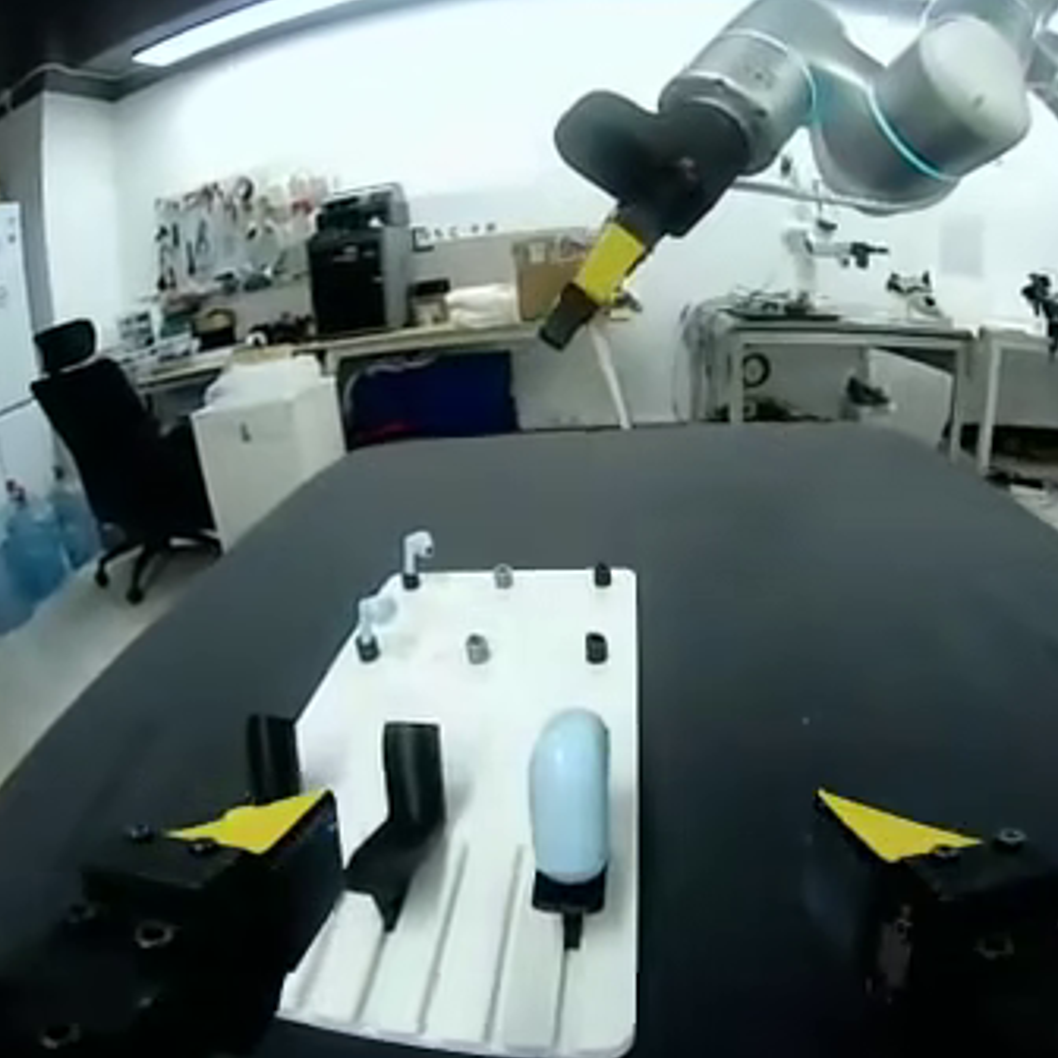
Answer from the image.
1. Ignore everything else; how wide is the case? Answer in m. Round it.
0.02
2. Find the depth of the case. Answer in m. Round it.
0.18
